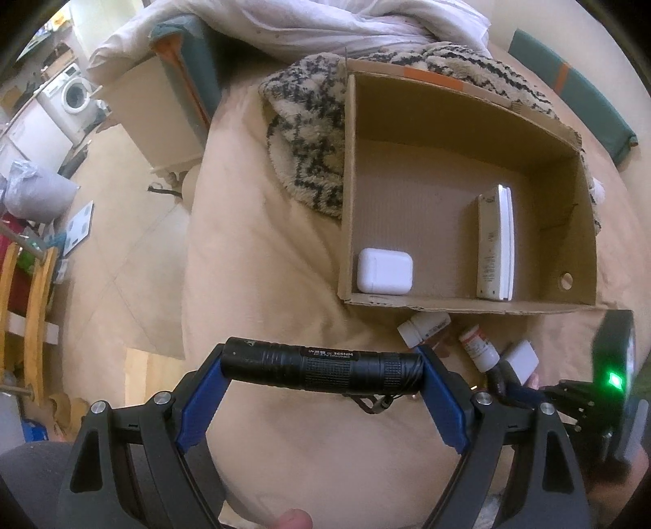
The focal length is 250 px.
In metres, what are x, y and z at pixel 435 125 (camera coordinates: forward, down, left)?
(0.206, -0.156, -0.117)

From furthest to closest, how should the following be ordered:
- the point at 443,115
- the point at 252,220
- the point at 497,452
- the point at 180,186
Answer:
the point at 180,186 > the point at 252,220 > the point at 443,115 > the point at 497,452

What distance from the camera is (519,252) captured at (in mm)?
243

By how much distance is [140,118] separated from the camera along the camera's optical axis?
51.0 centimetres

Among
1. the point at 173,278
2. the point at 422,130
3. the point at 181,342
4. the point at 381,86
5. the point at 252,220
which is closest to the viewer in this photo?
the point at 381,86

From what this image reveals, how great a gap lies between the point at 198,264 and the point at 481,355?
323 millimetres

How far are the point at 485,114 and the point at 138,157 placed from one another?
1.527 meters

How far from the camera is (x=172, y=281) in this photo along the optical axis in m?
0.761

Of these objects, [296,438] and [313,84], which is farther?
[313,84]

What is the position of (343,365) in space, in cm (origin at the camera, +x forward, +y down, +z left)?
(9.6, 3.6, -0.8)

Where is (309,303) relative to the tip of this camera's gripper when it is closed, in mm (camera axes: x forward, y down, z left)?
(110, -9, 13)

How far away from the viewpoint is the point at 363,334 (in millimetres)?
229

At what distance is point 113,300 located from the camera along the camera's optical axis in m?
0.733

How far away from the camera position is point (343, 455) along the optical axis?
19.1cm

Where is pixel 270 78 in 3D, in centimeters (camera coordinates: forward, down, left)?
(34.6, -36.2, 9.5)

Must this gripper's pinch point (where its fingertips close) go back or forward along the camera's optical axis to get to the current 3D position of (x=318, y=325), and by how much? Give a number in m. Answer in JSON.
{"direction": "forward", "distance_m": 0.103}

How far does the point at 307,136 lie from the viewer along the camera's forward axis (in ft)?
0.804

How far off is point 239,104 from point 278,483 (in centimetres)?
56.3

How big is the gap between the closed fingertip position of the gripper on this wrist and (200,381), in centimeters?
6.9

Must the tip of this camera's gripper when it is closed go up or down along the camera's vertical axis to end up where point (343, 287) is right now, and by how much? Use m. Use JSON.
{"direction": "up", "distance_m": 0.028}

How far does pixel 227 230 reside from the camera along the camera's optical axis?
27.5 centimetres

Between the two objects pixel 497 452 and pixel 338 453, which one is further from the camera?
pixel 338 453

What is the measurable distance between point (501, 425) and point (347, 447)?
0.186 metres

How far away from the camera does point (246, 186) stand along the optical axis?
292 millimetres

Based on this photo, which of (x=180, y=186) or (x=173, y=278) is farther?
(x=180, y=186)

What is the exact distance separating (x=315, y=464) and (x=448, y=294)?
21.8cm

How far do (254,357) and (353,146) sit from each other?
0.464 ft
